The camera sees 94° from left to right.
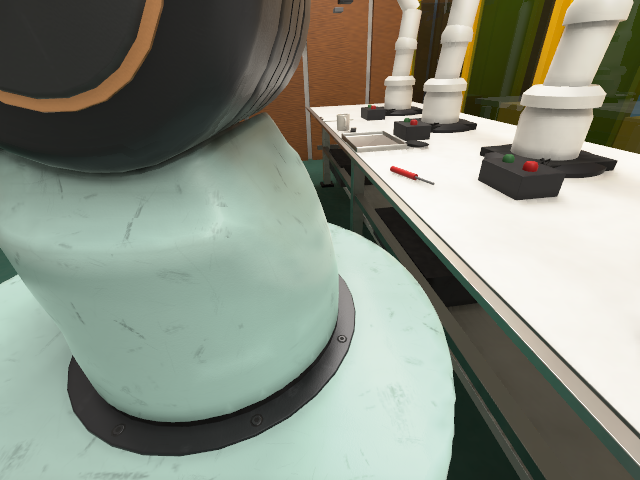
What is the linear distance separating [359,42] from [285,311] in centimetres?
418.4

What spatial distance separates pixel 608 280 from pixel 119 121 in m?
0.725

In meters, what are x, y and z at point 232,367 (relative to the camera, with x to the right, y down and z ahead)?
(-0.036, 0.053, 0.124)

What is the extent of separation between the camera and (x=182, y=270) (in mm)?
98

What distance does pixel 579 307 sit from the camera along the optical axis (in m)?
0.475

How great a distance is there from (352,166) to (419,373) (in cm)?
174.4

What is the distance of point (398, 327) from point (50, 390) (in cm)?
19.1

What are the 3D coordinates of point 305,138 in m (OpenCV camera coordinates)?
(-0.193, -1.349, 3.999)

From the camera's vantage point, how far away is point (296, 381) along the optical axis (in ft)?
0.509

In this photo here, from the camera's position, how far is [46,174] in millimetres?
103

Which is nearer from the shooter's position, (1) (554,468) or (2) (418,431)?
(2) (418,431)

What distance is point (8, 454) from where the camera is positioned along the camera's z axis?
5.12 inches

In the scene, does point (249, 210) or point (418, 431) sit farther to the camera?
point (418, 431)

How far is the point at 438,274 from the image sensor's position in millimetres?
1133

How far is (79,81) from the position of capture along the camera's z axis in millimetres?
78

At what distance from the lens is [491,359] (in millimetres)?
989

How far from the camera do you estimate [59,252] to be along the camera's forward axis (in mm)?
93

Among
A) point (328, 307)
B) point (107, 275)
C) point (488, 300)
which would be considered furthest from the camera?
point (488, 300)

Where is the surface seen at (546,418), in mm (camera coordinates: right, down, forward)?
(618, 487, 821)

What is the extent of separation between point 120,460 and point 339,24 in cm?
419.0

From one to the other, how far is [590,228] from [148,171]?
898 mm

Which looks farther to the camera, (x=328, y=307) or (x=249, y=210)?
(x=328, y=307)

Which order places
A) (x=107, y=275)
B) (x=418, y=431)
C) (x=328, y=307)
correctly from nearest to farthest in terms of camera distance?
(x=107, y=275) → (x=418, y=431) → (x=328, y=307)
